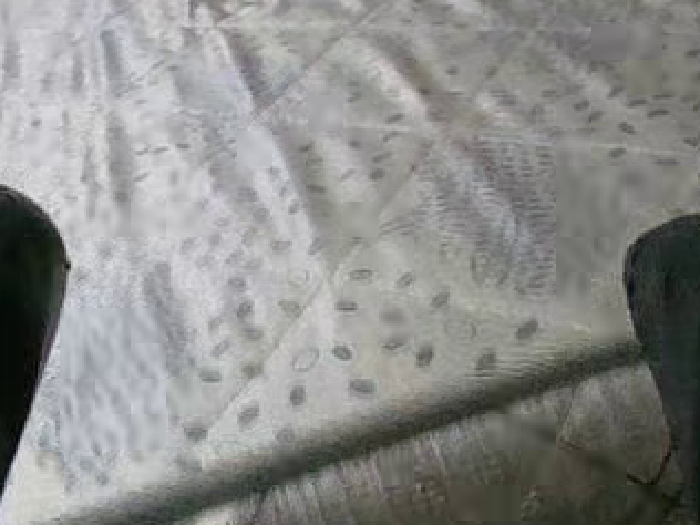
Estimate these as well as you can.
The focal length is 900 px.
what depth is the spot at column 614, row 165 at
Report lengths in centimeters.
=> 34.4 cm.
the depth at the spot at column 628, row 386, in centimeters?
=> 27.2 cm.
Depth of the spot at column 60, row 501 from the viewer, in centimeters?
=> 26.5 cm.
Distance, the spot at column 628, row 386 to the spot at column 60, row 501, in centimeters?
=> 16.8 cm.
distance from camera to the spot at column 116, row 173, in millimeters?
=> 415 mm.
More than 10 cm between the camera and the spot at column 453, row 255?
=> Yes.
